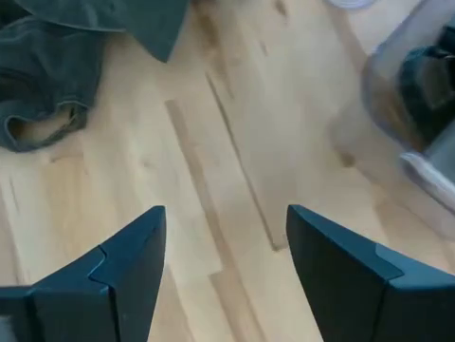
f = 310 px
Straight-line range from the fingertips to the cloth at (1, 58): 26.5 cm.
